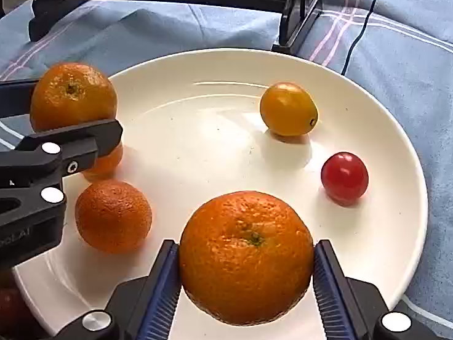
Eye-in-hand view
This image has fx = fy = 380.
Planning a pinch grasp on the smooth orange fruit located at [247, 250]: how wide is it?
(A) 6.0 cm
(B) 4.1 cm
B
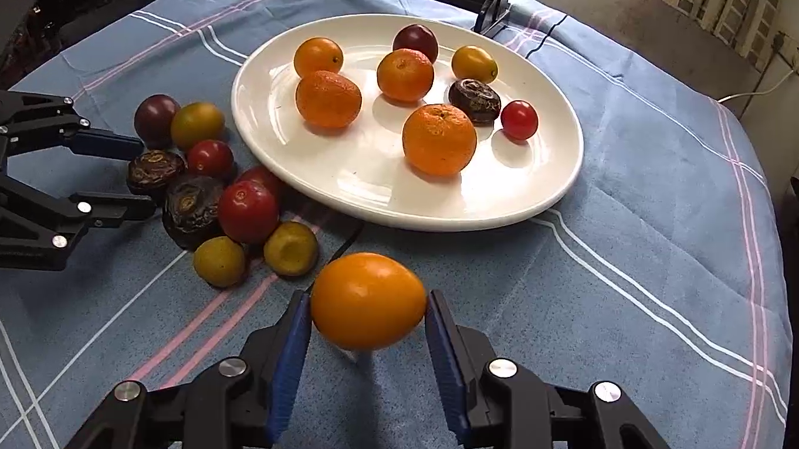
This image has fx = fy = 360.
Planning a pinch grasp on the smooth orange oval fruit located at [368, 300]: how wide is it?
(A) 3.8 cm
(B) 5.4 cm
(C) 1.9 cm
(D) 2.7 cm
A
